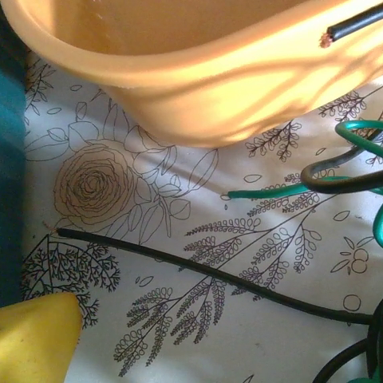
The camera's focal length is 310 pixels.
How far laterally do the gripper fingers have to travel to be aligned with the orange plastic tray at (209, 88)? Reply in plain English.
Should be 0.7 centimeters to the left.
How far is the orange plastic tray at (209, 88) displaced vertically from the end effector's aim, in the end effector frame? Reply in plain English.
Jog 6.1 centimeters up.
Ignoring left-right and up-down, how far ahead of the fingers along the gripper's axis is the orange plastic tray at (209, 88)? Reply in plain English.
Roughly 1.5 centimeters ahead of the tips.
